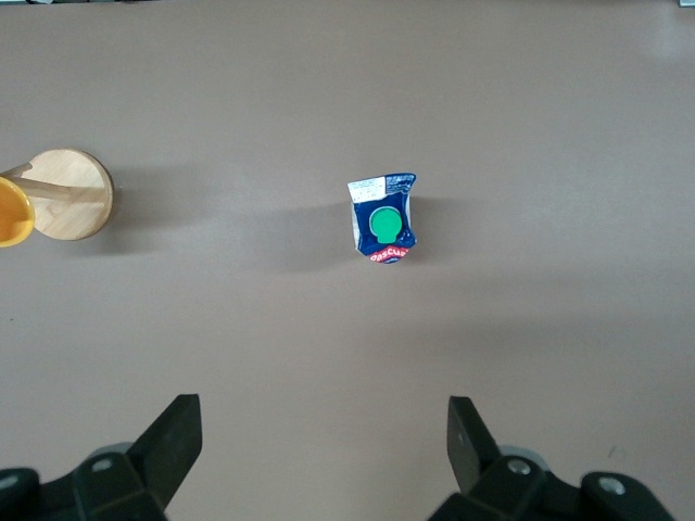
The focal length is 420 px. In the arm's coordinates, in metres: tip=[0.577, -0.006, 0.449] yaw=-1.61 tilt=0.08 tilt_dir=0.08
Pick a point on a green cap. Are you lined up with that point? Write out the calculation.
Green cap: at (384, 219)
Going straight down, the gripper lands at: (347, 306)
Gap right in the picture ≈ 0.042 m
Gap up in the picture ≈ 0.104 m
Picture right, in the arm's axes = (cos(yaw), sin(yaw)) = (cos(-1.61), sin(-1.61)) = (-0.039, -0.999)
Picture up, in the arm's axes = (-sin(yaw), cos(yaw)) = (0.999, -0.039)
Move = gap right × picture right + gap up × picture up = 0.042 × (-0.039, -0.999) + 0.104 × (0.999, -0.039) = (0.102, -0.046) m
Target = tip + move = (0.577, -0.006) + (0.102, -0.046) = (0.679, -0.052) m
Length of the move = √(0.102² + (-0.046)²) = 0.112 m
Lined up (within 0.02 m)? 0.112 ≥ 0.02, so no
